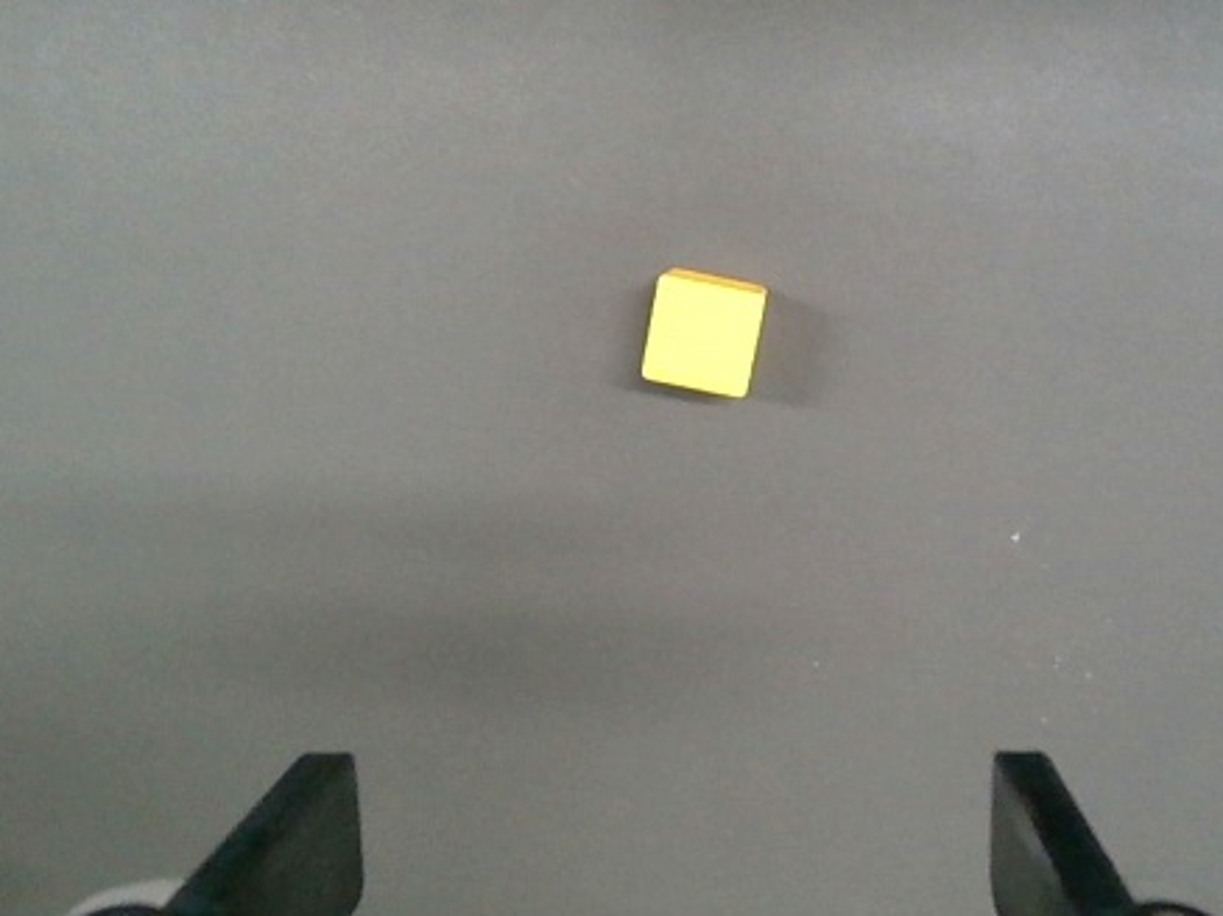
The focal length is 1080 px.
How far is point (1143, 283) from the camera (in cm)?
53.8
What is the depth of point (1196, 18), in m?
0.516
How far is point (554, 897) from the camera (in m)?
0.608
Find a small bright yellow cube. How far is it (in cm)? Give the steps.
Pixel: (707, 314)
Endpoints: (693, 390), (714, 278)
Apparent size = √((714 - 693)² + (390 - 278)²) = 114 px
True size ≈ 5.3 cm
Distance = focal length × true size / apparent size = 1080 × 5.3 / 114 = 50.2 cm
